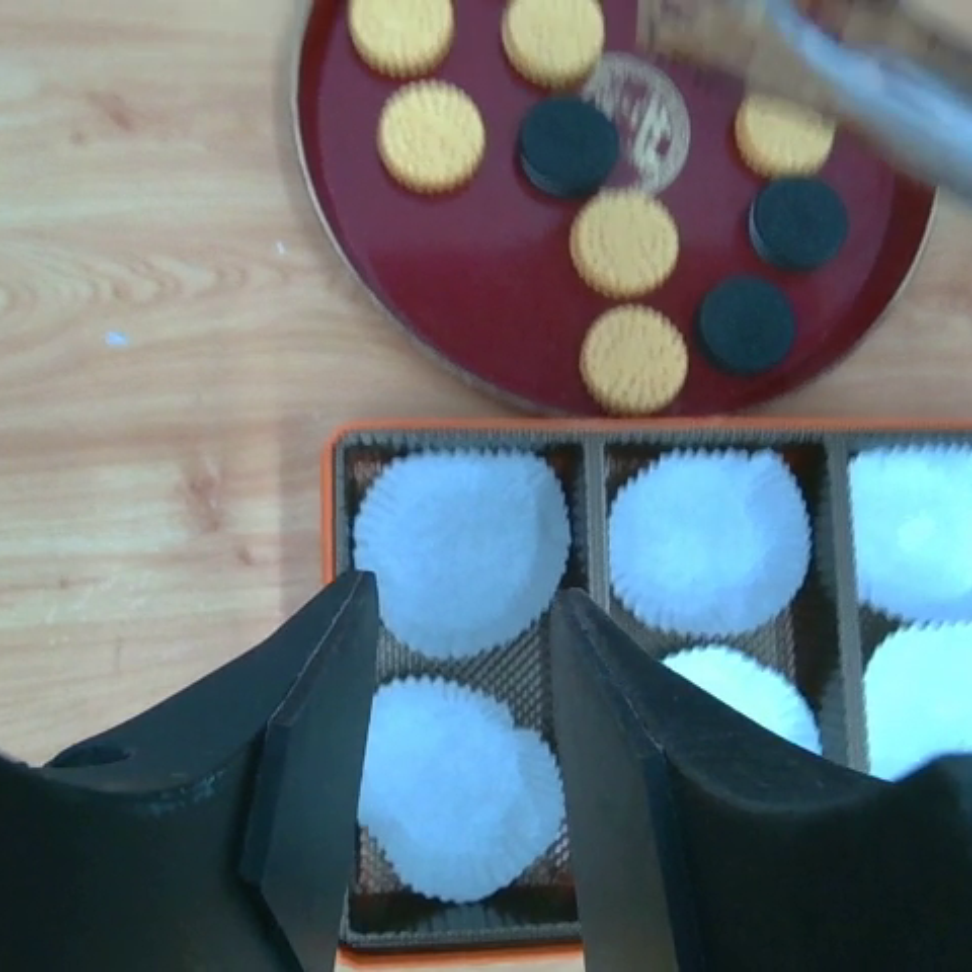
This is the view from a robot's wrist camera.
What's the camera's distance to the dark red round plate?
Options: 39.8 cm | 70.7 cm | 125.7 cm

39.8 cm

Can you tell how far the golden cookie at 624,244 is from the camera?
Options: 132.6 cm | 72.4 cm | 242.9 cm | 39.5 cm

39.5 cm

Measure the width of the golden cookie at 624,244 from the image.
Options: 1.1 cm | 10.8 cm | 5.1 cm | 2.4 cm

5.1 cm

